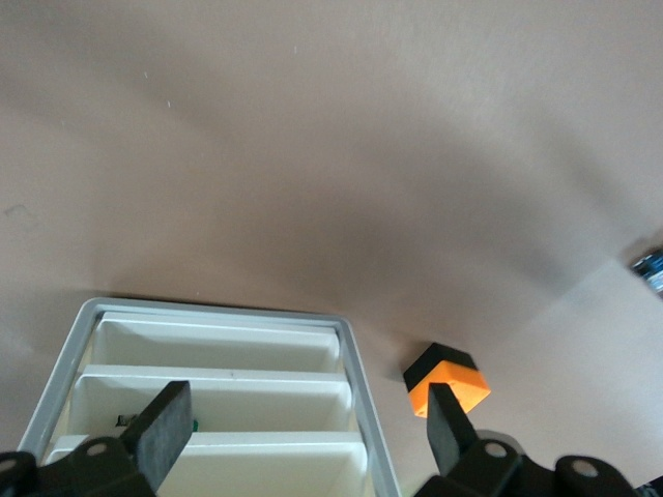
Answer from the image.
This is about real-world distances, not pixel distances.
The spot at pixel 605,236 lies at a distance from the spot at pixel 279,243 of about 38 cm.
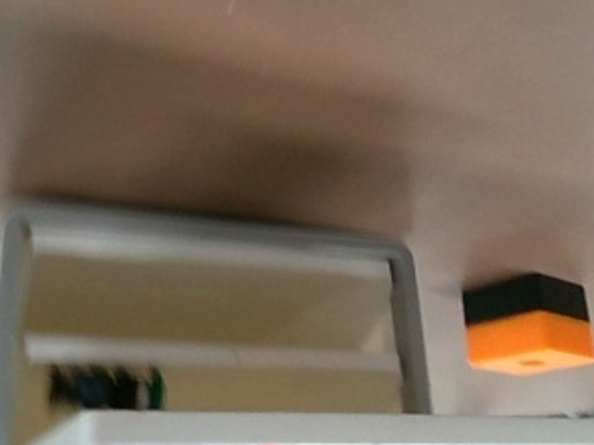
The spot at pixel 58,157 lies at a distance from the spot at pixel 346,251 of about 21 cm.
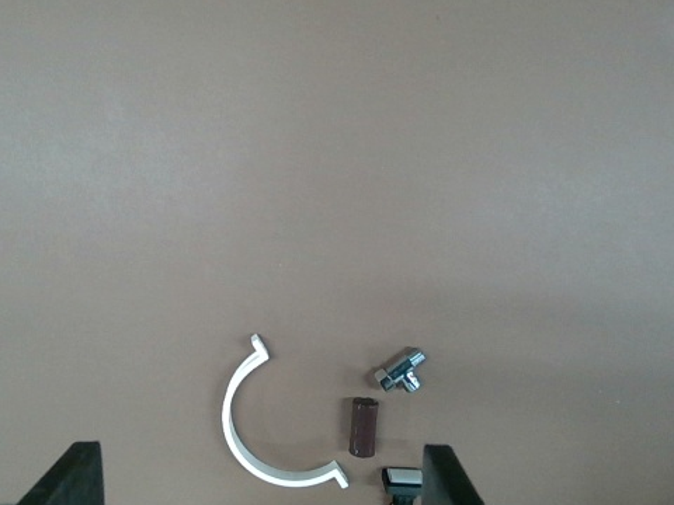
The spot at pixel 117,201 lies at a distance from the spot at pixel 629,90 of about 58 cm.
